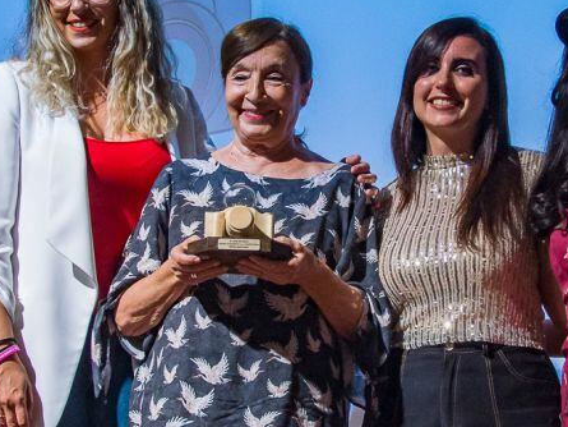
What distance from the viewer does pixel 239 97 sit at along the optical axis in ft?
8.36

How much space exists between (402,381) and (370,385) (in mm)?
78

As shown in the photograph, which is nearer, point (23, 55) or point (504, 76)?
point (504, 76)

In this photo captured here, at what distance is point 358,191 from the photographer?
8.28 feet

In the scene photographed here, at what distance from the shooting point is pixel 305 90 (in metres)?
2.62

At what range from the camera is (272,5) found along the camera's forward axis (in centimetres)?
323

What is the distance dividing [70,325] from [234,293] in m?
0.44

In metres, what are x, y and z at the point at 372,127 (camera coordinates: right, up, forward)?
(0.21, 0.20, 3.01)

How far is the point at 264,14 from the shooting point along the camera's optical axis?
327cm

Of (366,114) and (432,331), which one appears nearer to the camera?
(432,331)

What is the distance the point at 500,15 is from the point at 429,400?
101cm

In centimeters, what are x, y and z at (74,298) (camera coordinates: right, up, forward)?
(-44, -18, 269)

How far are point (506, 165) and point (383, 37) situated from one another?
0.70m

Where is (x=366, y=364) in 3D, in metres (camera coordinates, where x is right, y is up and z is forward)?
(0.15, -0.28, 2.35)

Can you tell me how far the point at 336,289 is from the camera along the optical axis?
231 centimetres

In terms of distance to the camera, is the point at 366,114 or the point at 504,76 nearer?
the point at 504,76

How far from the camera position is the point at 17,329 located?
105 inches

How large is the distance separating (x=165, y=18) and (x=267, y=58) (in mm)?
919

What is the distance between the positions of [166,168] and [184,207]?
0.14 m

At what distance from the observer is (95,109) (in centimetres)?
289

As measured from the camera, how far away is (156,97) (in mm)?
2865
